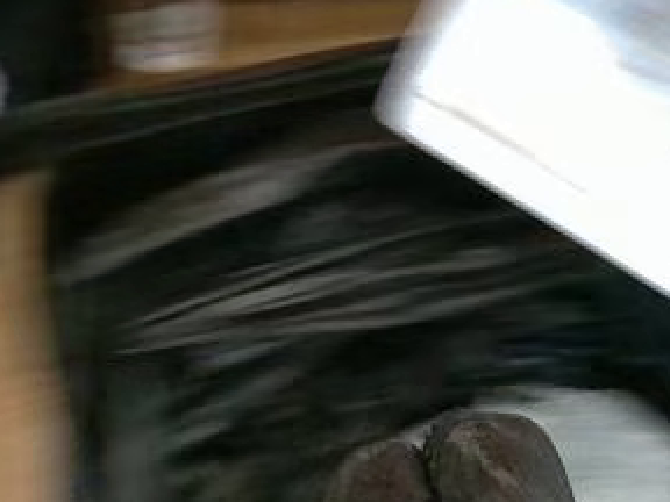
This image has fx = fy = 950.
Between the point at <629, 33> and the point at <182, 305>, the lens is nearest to the point at <629, 33>.
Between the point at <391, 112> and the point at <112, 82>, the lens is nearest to the point at <391, 112>.
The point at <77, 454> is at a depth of 51.3 centimetres.
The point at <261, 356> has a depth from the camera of 56.4 centimetres.
